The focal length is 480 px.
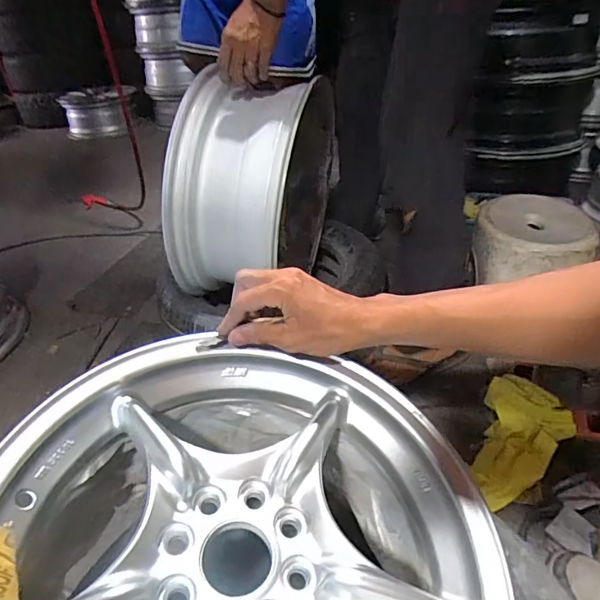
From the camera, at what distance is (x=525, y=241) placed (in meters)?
0.931

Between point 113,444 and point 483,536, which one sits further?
point 113,444

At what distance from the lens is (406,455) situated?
1.494ft

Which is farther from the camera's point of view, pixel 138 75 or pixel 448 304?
pixel 138 75

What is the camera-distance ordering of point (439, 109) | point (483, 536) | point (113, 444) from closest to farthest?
1. point (483, 536)
2. point (113, 444)
3. point (439, 109)

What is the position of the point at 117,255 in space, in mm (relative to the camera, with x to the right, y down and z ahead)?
(-538, -132, 1407)

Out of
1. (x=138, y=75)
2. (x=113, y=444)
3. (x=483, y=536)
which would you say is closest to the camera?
(x=483, y=536)

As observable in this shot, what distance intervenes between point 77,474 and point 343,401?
25.7 centimetres

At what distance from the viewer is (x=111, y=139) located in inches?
97.37

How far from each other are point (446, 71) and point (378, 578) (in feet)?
3.960

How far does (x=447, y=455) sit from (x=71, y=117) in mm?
2524

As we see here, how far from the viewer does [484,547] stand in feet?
1.257

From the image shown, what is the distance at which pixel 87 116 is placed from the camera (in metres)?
2.329

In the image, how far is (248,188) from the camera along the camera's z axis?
835 millimetres

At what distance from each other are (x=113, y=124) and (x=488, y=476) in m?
2.329

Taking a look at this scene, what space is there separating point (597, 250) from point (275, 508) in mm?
828

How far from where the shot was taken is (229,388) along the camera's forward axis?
0.502m

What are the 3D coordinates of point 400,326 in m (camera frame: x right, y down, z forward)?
(0.087, 0.023, 0.413)

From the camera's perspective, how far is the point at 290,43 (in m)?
1.421

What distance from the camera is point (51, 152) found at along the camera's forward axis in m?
2.347

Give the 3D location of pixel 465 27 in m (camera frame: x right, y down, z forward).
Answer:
(0.392, -0.643, 1.126)

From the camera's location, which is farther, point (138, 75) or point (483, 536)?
point (138, 75)

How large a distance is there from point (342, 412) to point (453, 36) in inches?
40.62
